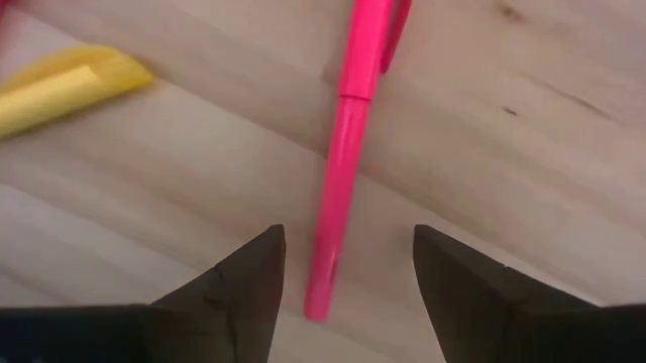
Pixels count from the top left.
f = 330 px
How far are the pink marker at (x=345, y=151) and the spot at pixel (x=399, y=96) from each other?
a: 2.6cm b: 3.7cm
a

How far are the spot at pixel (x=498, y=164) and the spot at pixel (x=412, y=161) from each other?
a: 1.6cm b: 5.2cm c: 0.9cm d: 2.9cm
d

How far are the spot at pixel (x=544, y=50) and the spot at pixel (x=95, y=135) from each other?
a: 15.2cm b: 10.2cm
a

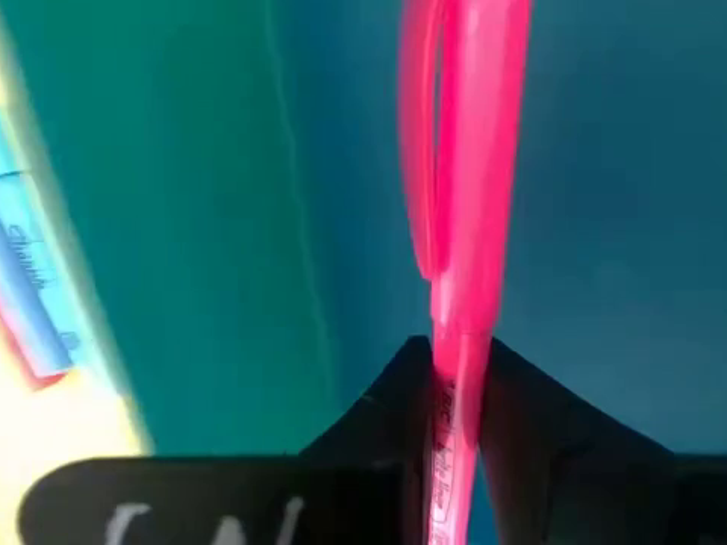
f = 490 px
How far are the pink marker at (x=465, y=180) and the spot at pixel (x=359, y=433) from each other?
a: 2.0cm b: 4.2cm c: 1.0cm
b

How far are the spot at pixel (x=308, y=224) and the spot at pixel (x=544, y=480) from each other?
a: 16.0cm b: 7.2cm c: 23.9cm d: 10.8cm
d

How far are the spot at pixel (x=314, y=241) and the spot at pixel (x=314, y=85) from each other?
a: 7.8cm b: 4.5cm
b

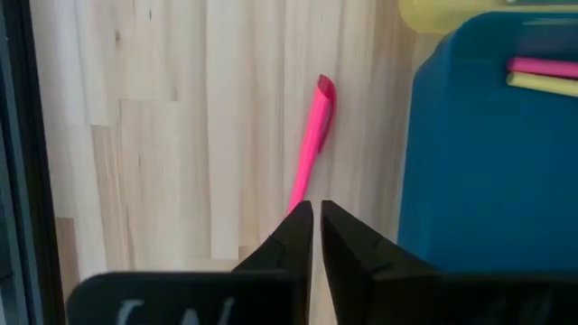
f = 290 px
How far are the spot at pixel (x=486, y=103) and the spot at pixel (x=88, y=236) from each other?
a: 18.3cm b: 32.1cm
b

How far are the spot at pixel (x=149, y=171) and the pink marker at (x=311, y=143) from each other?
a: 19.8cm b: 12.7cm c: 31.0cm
b

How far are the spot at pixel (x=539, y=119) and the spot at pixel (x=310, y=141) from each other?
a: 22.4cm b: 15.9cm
b

